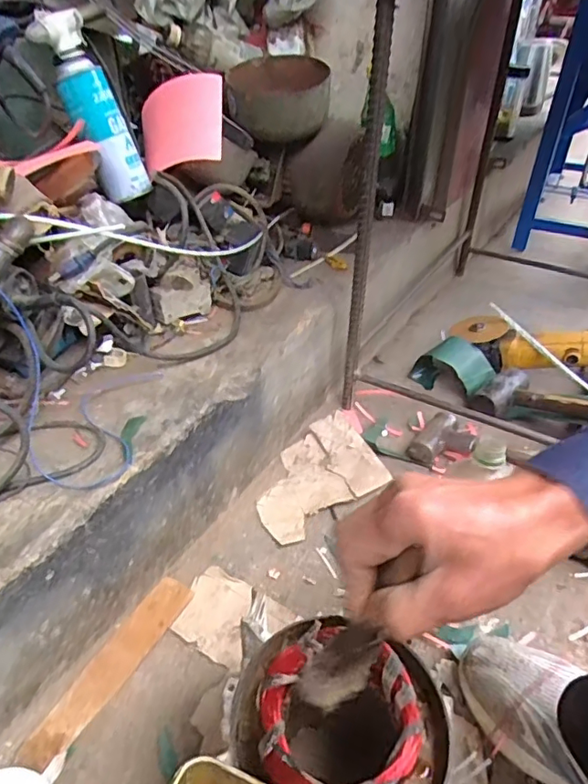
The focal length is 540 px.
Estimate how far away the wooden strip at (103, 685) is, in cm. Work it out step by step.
Opposite edges: (181, 582), (31, 766)
True span ~ 24.4 cm
Span in pixels = sqrt((181 - 31)**2 + (766 - 582)**2) = 237 px
Distance = focal length * true span / span in pixels = 540 * 24.4 / 237 = 55.6 cm
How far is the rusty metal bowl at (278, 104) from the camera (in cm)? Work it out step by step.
Opposite edges: (226, 98), (330, 98)
True span ~ 18.1 cm
Span in pixels = 330 - 226 = 104 px
Distance = focal length * true span / span in pixels = 540 * 18.1 / 104 = 94.0 cm
